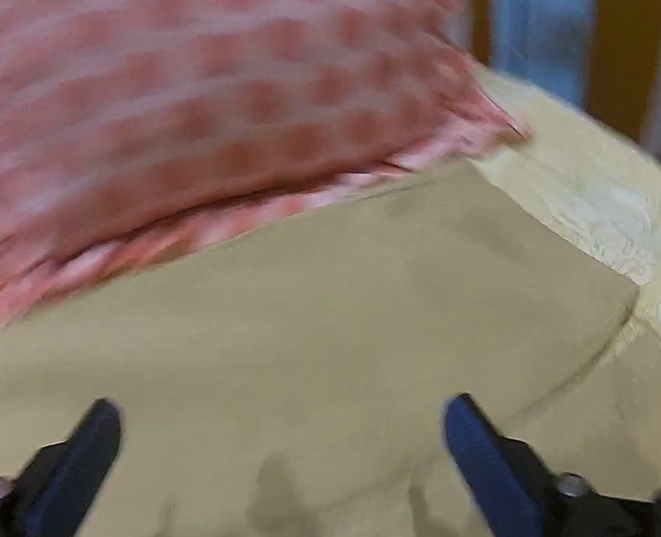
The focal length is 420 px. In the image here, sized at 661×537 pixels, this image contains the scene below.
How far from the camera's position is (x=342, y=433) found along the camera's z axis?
18.3 centimetres

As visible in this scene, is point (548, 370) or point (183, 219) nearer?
point (548, 370)

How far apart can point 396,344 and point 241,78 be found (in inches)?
6.90

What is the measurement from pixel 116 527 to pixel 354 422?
0.129m

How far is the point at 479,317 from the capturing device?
0.724 feet

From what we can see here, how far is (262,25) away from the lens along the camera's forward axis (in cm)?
21.4

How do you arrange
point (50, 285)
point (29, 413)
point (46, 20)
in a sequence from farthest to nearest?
point (50, 285) → point (29, 413) → point (46, 20)

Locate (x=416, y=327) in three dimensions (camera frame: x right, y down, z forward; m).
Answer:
(0.048, 0.032, 0.222)

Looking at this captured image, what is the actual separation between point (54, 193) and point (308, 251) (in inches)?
6.89

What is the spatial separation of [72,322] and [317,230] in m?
0.184

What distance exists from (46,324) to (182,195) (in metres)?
0.139

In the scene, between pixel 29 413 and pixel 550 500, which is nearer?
pixel 550 500

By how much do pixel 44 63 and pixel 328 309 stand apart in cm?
22.7

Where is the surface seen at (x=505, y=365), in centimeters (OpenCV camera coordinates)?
(9.3, 4.9, 19.9)

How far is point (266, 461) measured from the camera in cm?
17.6

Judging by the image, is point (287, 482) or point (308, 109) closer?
point (287, 482)

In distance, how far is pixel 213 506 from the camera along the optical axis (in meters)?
0.161

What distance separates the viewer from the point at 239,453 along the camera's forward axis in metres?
0.179

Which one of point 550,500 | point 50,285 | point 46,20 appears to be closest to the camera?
point 550,500

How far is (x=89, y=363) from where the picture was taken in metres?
0.222

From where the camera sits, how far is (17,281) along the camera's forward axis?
25.4cm

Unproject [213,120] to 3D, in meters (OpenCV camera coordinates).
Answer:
(-0.068, -0.089, 0.229)

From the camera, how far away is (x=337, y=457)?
0.175 metres
